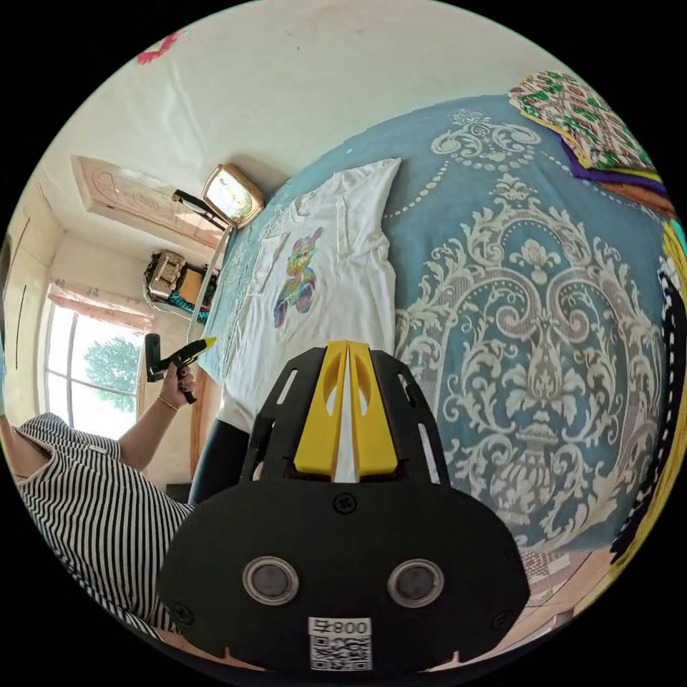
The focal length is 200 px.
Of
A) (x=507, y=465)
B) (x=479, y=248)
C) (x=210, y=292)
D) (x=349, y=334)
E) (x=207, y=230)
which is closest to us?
(x=507, y=465)

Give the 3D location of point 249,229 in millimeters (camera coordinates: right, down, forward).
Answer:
(-657, -801, 1126)

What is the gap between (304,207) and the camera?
66.0cm

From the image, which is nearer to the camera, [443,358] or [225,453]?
[443,358]

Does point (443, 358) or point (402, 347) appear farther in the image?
point (402, 347)

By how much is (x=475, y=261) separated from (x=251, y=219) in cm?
144.7

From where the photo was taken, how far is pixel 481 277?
237 millimetres

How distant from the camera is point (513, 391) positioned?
185 millimetres

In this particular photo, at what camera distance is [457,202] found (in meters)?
0.275

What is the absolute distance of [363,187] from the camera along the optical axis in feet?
1.509

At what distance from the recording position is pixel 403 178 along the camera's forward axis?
376 millimetres

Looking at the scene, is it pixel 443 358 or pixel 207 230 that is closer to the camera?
pixel 443 358

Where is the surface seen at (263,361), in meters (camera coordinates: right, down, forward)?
(-0.242, 0.040, 0.556)

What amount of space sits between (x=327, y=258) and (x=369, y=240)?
0.450 feet

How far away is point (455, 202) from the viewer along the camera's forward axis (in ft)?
0.914

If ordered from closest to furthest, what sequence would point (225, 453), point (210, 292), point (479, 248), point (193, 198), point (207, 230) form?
point (479, 248), point (225, 453), point (193, 198), point (207, 230), point (210, 292)

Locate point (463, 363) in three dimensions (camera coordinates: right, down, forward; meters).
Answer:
(0.152, 0.021, 0.233)

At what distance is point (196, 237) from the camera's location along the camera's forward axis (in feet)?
6.171

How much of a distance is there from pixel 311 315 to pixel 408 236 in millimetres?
270

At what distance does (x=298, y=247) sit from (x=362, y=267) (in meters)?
0.328

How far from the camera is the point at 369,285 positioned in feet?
1.172

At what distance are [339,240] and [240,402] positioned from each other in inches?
22.78

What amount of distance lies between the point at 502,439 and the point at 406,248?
336mm
